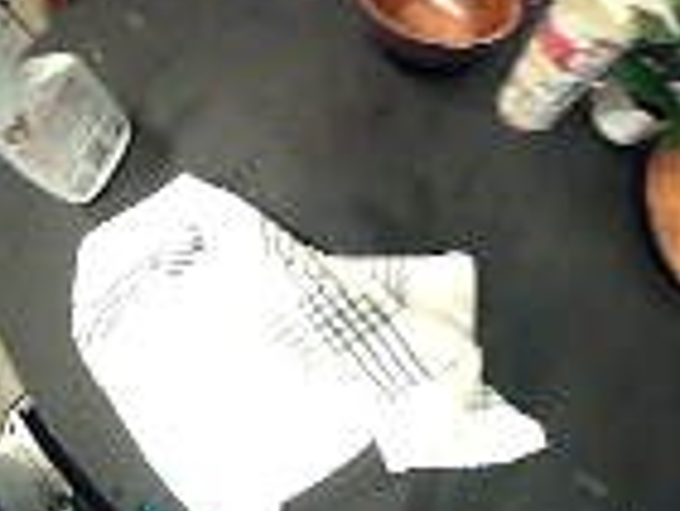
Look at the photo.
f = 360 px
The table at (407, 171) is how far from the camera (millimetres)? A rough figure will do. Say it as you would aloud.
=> three hundred sixty-two millimetres
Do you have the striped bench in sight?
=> no
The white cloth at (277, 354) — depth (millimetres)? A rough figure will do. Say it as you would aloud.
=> three hundred nineteen millimetres
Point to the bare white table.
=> no bare white table in view
